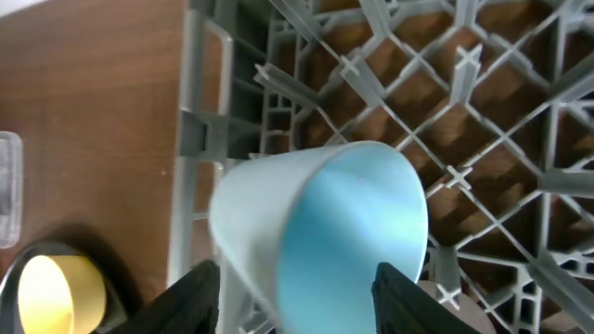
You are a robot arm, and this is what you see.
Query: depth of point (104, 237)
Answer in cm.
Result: 39.0 cm.
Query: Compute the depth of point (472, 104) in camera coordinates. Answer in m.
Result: 0.199 m.
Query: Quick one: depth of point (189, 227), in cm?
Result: 19.5 cm.
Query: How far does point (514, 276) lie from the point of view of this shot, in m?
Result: 0.186 m.
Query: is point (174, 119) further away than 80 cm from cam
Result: No.
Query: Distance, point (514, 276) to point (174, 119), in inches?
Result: 13.2 in.
